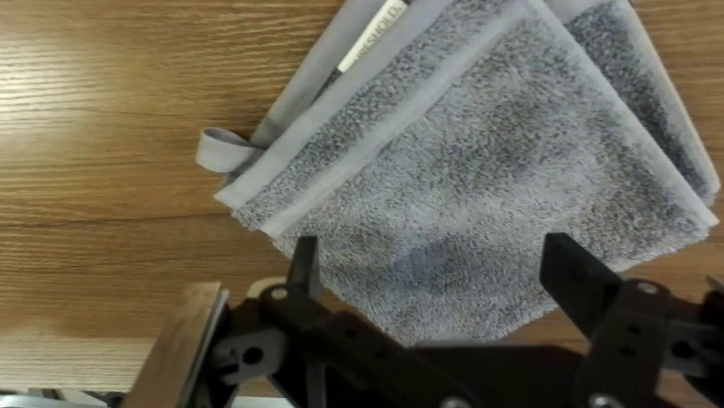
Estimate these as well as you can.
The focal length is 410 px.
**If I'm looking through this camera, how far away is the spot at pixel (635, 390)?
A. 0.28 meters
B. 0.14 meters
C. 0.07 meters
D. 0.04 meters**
C.

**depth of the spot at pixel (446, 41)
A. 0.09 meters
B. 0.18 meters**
B.

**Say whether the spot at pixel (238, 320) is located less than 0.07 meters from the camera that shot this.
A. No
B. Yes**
A.

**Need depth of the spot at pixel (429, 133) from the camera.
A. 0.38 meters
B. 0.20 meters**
B.

